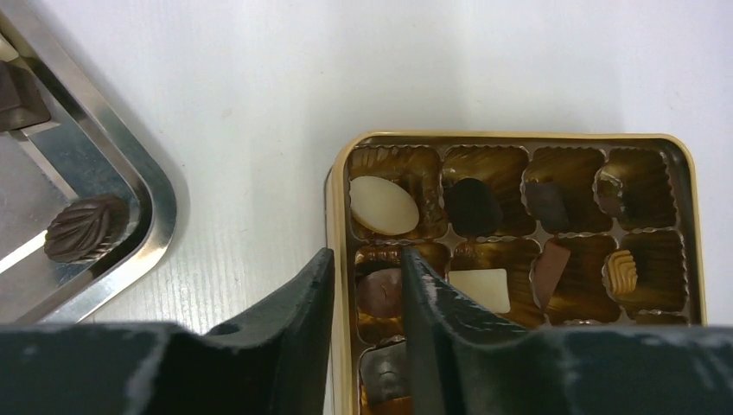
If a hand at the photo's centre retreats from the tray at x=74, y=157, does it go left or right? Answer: right
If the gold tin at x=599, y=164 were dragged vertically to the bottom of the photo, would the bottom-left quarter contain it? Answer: no
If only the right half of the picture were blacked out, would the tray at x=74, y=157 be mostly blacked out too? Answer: no
